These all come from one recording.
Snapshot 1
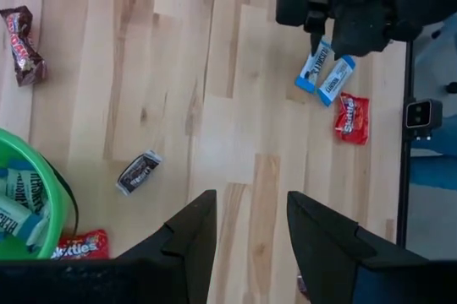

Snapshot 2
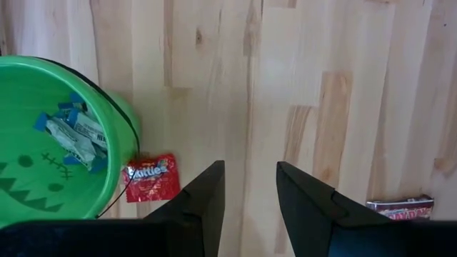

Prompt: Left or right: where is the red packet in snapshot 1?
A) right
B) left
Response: A) right

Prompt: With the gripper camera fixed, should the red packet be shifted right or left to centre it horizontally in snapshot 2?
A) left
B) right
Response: B) right

